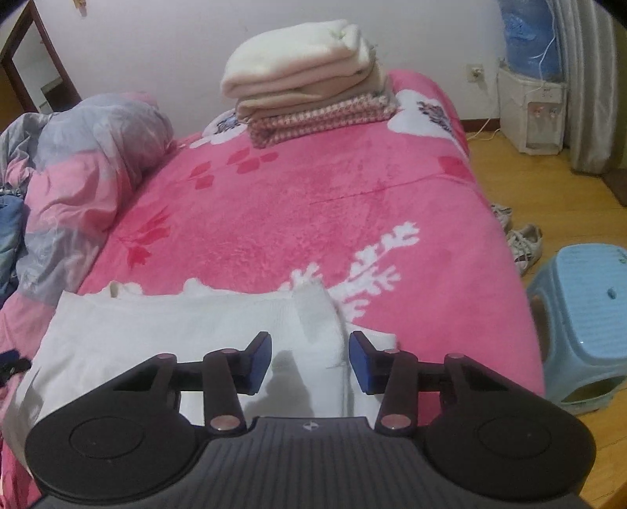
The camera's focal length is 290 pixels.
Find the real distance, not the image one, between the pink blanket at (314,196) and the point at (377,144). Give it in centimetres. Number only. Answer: 11.5
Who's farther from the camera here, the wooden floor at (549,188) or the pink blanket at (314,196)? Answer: wooden floor
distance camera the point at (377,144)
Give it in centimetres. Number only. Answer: 33.3
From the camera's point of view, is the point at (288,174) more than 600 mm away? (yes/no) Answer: No
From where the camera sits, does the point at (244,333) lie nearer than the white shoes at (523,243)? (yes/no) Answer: Yes
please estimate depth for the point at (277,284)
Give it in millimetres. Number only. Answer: 236
